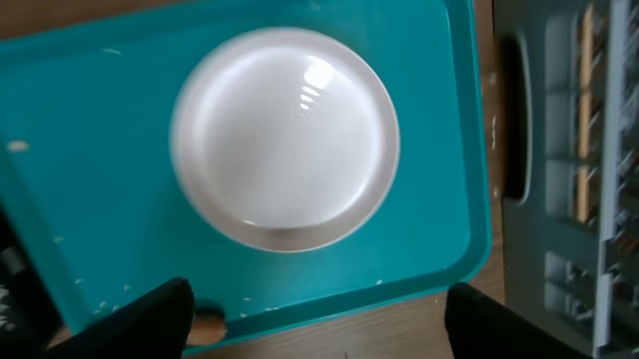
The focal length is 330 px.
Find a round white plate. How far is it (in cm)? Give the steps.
Position in the image: (285, 131)
Opposite edges: (172, 139), (398, 139)
Size in the image = 398 - 172 = 226 px
True size ≈ 19.7 cm
Depth = focal length * true size / size in the image = 330 * 19.7 / 226 = 28.8 cm
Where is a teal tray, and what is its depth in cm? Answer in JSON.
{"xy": [114, 233], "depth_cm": 29.5}
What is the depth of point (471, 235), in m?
0.328
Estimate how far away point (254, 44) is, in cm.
25.7
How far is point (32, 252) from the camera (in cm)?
27.9
